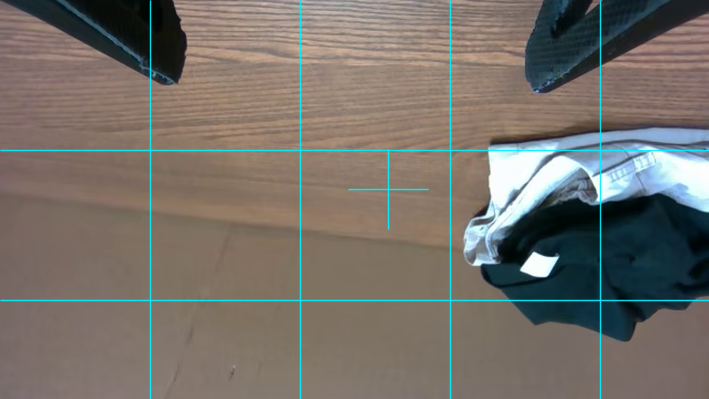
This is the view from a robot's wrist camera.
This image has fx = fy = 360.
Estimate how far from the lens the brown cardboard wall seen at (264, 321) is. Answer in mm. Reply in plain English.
595 mm from the camera.

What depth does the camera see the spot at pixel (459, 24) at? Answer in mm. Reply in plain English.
Its depth is about 260 mm.

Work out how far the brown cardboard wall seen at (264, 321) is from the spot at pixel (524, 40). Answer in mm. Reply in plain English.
I get 537 mm.

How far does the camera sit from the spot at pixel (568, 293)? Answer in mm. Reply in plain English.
About 398 mm from the camera.

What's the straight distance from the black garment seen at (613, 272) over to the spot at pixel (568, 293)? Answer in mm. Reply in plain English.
67 mm or so.

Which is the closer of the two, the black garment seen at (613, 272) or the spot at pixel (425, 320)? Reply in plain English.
Closer: the black garment seen at (613, 272)

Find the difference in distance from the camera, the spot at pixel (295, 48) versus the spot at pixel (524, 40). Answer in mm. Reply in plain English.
47 mm.

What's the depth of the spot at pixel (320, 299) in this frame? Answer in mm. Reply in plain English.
Close to 599 mm.

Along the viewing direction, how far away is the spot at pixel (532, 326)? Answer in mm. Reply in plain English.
I'd estimate 529 mm.

